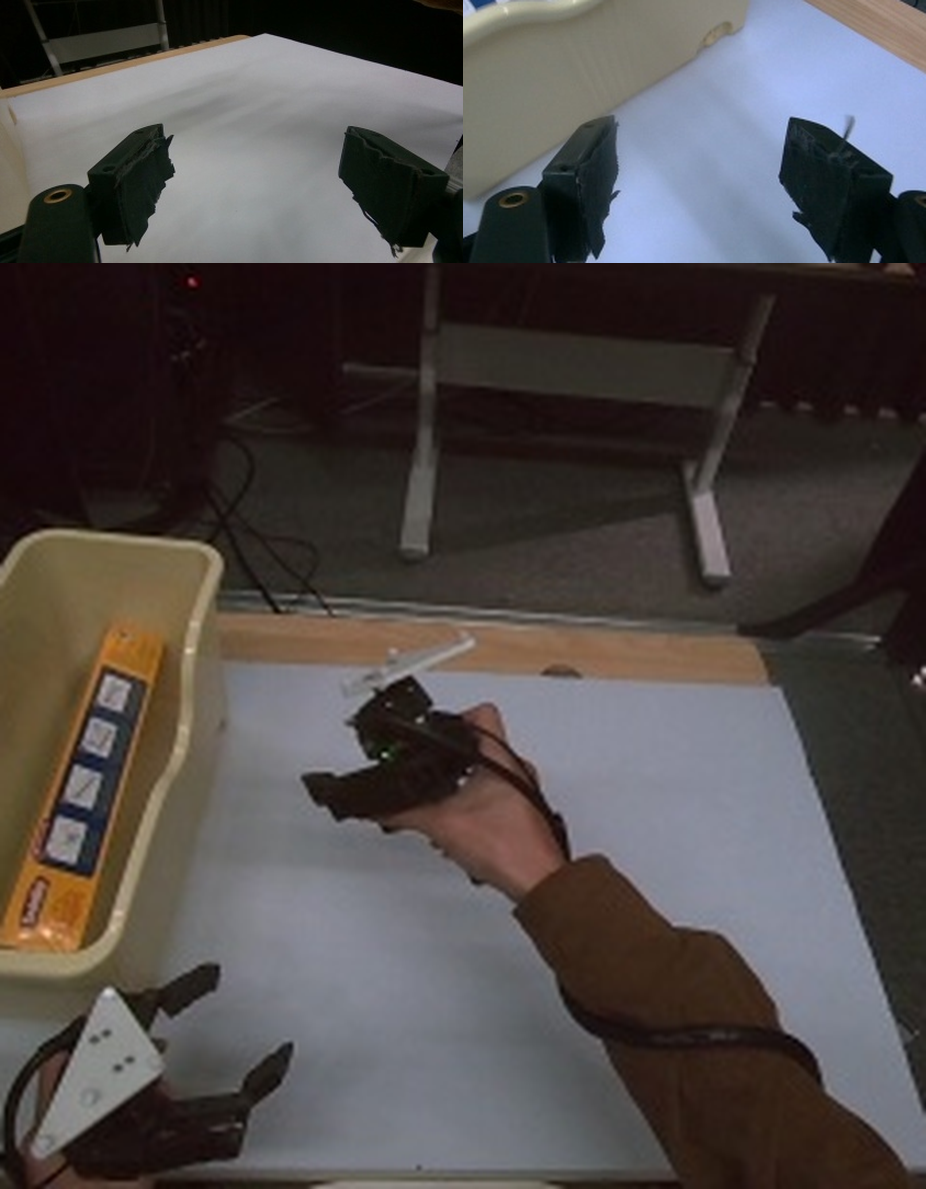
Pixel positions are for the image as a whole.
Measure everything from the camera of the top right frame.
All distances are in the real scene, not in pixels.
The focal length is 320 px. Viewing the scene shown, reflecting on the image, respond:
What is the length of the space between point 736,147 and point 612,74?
0.125 metres

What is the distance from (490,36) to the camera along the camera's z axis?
160mm

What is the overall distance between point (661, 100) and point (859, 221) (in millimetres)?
250

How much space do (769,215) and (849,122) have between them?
11.5 cm

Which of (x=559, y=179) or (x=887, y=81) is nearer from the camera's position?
(x=559, y=179)

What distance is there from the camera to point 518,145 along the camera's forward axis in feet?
0.818

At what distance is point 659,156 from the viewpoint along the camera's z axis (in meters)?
0.282

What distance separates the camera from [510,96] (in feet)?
0.668

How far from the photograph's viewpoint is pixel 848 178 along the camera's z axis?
73 millimetres

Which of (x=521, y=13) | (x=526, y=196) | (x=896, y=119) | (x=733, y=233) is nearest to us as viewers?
(x=526, y=196)

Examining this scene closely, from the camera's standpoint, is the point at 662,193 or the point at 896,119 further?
the point at 896,119

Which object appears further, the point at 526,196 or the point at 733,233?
the point at 733,233

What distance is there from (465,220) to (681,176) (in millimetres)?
190

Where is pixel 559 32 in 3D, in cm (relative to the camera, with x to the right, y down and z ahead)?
(-8.5, -6.2, 19.1)

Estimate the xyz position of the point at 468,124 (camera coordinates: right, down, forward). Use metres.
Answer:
(-0.150, -0.005, 0.196)

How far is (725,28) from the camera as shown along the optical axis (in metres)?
0.326

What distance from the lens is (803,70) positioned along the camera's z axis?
0.323m

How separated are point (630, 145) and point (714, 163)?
78mm

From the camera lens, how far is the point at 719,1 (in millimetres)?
281

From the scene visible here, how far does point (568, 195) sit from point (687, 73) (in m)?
0.268

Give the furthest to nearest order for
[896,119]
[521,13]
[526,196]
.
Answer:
[896,119]
[521,13]
[526,196]

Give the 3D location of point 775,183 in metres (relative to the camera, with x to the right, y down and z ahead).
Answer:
(0.067, 0.043, 0.269)

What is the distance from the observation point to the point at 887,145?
283 mm
